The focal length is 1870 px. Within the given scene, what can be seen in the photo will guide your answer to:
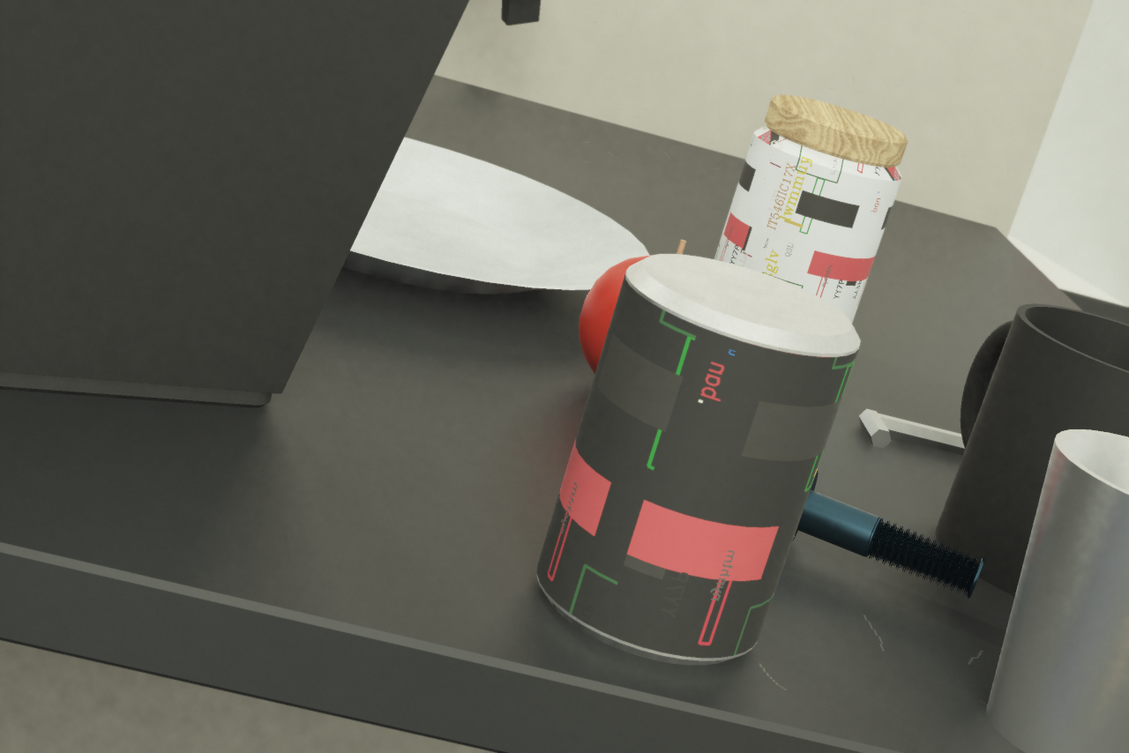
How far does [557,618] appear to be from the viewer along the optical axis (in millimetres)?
577

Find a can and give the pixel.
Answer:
(694, 458)

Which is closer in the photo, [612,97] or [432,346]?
[432,346]

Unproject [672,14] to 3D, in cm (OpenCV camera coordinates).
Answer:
(8.1, -27.1, 140.1)

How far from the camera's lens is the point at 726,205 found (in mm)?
1249

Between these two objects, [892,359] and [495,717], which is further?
[892,359]

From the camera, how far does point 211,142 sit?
0.579 meters

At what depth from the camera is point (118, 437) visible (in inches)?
24.14

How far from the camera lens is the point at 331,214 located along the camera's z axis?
0.617 meters

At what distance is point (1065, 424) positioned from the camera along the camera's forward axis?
2.257ft

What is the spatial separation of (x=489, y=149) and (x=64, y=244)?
63.7 centimetres

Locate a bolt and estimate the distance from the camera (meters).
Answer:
(886, 542), 0.671 meters

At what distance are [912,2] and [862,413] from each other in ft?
2.086

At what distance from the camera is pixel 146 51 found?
54.7 centimetres

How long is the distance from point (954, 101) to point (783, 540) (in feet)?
3.053

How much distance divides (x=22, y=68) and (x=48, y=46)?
10 mm

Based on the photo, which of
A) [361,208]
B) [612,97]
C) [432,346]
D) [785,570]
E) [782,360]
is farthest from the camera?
[612,97]

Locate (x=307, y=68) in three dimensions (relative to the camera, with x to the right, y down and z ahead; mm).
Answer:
(-78, -94, 570)

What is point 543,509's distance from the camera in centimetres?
65.7
